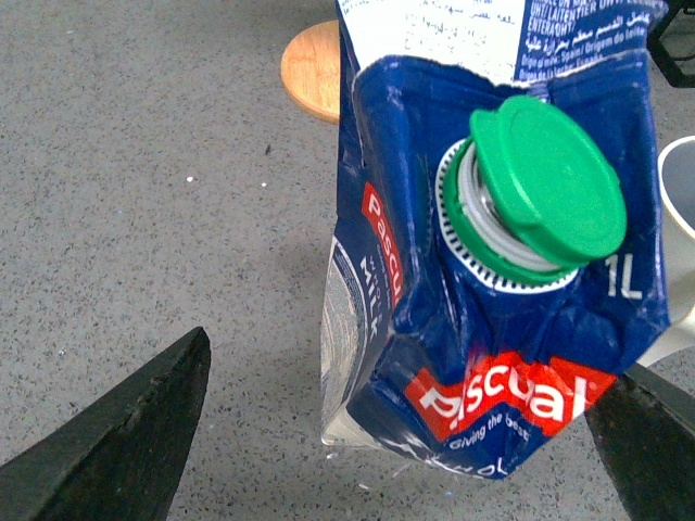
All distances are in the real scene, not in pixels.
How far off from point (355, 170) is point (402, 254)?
56mm

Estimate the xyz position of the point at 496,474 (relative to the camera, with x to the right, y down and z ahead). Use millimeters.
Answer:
(35, 49, 101)

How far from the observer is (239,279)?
0.273 m

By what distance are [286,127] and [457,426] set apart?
30.1cm

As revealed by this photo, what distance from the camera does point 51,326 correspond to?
9.87 inches

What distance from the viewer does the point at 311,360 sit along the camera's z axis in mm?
249

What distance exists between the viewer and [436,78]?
3.11 inches

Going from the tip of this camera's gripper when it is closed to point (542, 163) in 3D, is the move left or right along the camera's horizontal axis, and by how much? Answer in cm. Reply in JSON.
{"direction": "right", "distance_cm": 2.1}

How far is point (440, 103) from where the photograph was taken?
0.079 m

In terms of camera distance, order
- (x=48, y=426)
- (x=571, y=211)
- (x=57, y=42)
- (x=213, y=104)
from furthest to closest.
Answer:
(x=57, y=42) > (x=213, y=104) > (x=48, y=426) > (x=571, y=211)

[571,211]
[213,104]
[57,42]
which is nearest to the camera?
[571,211]

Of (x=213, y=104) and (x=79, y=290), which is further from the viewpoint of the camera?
(x=213, y=104)

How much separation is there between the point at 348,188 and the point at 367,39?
2.24 inches

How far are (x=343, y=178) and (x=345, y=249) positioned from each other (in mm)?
33

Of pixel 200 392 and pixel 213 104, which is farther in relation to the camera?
pixel 213 104

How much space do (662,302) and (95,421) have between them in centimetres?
9.5

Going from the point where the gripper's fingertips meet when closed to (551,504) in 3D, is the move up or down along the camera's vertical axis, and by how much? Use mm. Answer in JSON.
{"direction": "down", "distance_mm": 103}

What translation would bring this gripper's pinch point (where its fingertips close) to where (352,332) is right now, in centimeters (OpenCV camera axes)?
(-0.8, 0.6, 5.8)

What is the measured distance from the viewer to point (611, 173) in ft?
0.244

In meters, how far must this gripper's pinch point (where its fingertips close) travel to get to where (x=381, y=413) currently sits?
0.018

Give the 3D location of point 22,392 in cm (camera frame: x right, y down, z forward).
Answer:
(-17.5, 6.7, 23.2)

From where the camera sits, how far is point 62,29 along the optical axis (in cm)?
39.0

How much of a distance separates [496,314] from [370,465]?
0.573 ft

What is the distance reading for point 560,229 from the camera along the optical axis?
0.063 m

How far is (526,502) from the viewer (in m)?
0.220

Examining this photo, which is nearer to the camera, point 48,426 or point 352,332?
point 352,332

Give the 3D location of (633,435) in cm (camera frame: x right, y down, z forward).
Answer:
(5.4, 3.2, 8.1)
